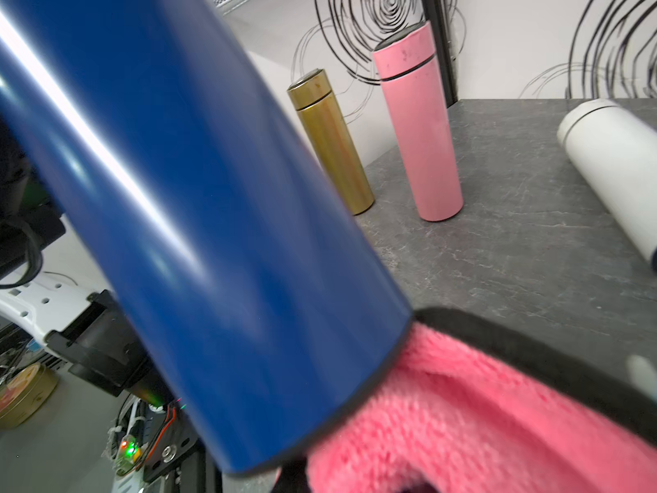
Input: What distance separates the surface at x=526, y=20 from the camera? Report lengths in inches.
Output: 20
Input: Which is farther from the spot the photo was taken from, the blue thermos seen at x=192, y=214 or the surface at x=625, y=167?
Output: surface at x=625, y=167
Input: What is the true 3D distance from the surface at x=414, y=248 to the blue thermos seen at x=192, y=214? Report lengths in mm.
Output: 351
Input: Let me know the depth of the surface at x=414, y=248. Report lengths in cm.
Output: 38
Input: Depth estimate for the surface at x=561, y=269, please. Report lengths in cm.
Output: 26
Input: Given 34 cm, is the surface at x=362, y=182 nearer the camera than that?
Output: no
